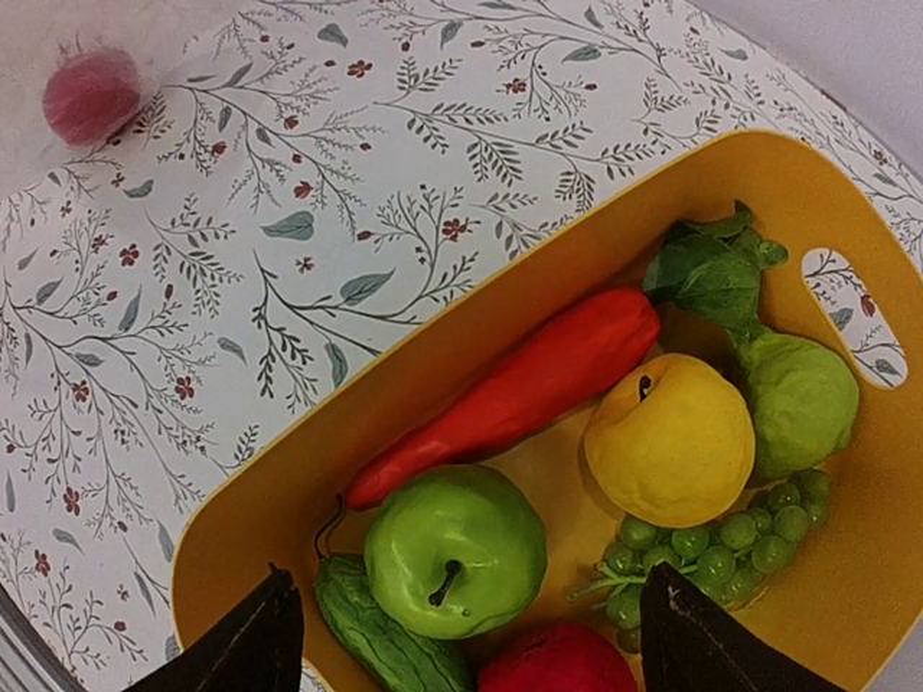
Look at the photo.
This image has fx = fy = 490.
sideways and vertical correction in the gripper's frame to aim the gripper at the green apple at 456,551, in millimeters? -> 4 mm to the left, then 58 mm down.
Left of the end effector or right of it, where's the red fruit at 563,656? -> Right.
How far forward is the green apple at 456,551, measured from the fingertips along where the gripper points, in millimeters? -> 62 mm.
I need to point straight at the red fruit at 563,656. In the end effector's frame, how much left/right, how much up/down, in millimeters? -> 41 mm to the right, then 107 mm down.
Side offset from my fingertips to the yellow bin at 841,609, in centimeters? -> 17.1 cm to the right.
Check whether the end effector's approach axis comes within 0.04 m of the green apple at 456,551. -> No.
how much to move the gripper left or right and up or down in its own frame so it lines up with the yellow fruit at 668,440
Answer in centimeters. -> 7.9 cm to the right, then 2.3 cm down.
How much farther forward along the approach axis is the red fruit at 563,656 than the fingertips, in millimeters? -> 40 mm.
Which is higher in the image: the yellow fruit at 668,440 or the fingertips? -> The yellow fruit at 668,440.
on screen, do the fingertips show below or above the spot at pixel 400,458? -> Below.
